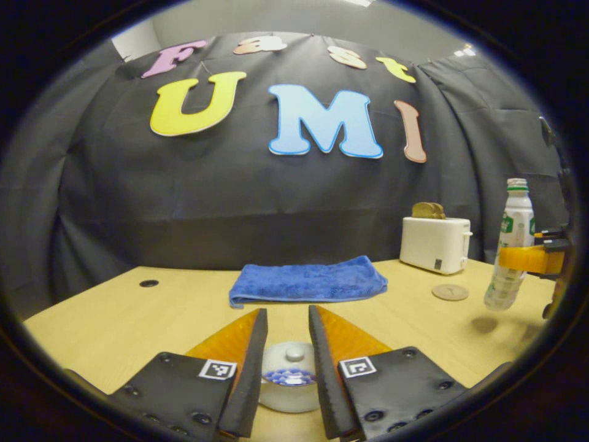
the folded blue towel at (x=309, y=279) depth from viewpoint	441 millimetres
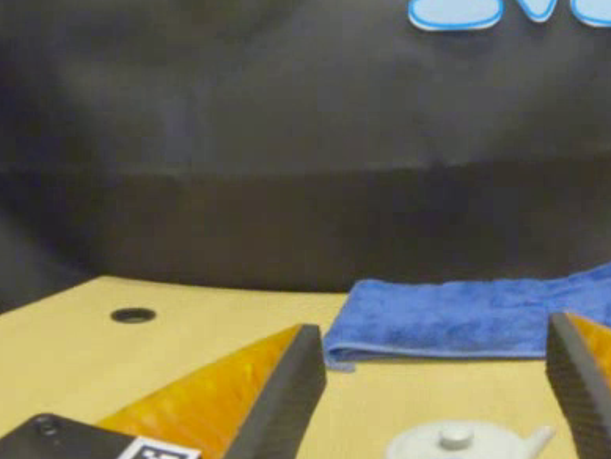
point (x=54, y=264) depth from viewpoint	765 millimetres
